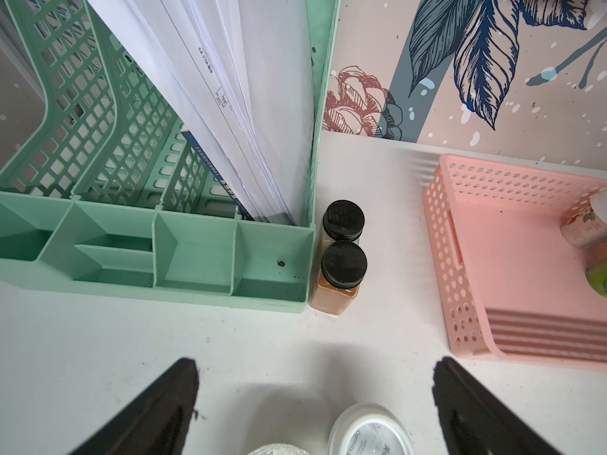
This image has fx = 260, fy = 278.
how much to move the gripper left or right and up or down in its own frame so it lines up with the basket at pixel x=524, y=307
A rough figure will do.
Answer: 29 centimetres to the right, 17 centimetres down
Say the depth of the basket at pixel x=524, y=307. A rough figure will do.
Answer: approx. 35 centimetres
